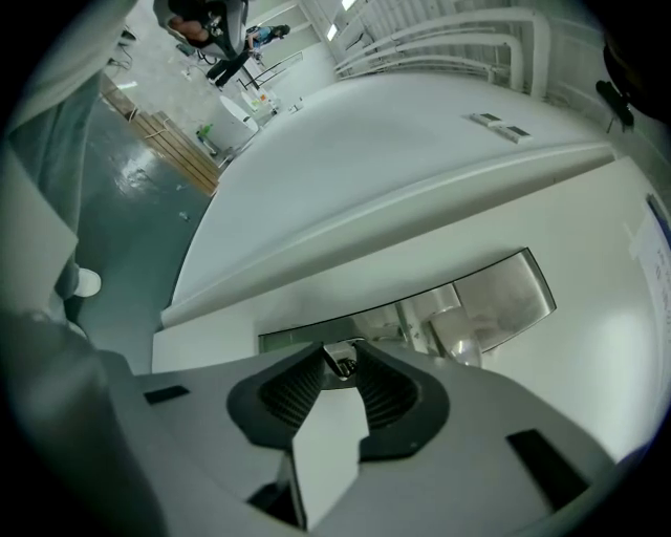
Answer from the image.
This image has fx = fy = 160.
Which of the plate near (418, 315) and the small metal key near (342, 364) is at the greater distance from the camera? plate
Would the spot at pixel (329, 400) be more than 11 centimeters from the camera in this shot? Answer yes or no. Yes
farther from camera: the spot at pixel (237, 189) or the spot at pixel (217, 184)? spot at pixel (217, 184)
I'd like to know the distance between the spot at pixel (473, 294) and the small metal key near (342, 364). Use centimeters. 13.1
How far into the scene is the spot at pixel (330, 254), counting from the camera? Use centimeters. 24.0
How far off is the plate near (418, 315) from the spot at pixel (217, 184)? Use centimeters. 167.4
